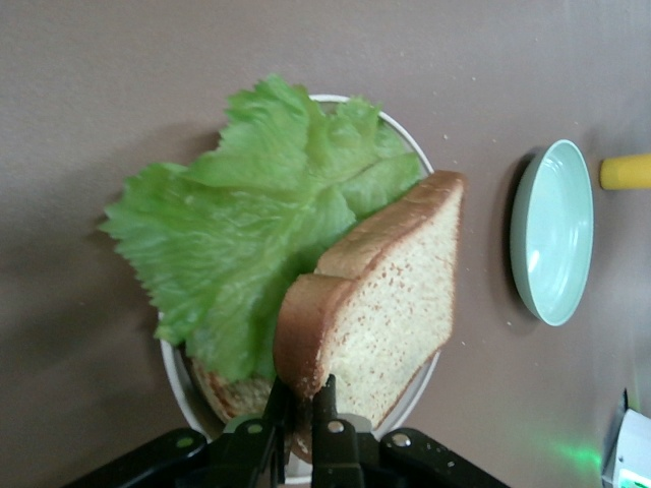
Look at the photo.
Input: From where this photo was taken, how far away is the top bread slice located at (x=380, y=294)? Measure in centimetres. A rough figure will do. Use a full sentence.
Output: The top bread slice located at (x=380, y=294) lies at roughly 17cm from the camera.
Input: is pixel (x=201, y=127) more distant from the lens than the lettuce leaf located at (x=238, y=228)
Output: Yes.
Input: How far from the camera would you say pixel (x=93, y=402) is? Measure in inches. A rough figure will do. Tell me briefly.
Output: The distance from the camera to pixel (x=93, y=402) is 6in.
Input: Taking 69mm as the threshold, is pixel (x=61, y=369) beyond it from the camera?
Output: Yes.
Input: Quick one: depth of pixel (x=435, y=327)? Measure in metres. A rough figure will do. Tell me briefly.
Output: The distance between the lens and pixel (x=435, y=327) is 0.22m.
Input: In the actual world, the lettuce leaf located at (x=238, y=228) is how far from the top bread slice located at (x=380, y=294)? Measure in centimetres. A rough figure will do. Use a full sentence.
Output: The distance of the lettuce leaf located at (x=238, y=228) from the top bread slice located at (x=380, y=294) is about 6cm.
